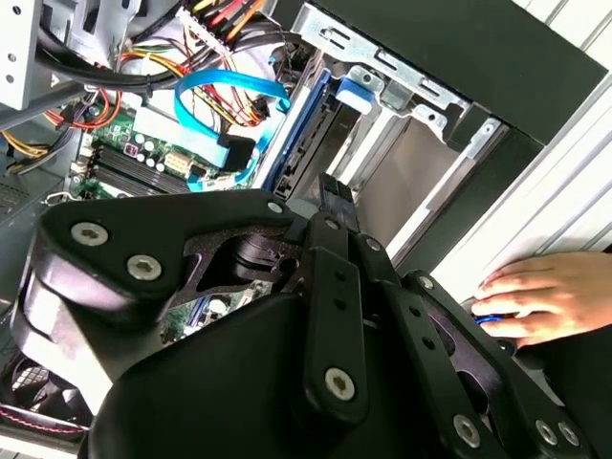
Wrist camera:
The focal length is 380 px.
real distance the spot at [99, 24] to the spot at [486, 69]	23.9 cm.
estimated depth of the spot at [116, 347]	6.6 cm.
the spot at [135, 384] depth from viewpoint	5.6 cm.
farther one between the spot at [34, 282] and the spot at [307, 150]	The spot at [307, 150].
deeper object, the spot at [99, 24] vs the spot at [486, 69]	The spot at [99, 24].
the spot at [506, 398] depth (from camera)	9.1 cm.
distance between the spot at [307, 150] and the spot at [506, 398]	13.7 cm.
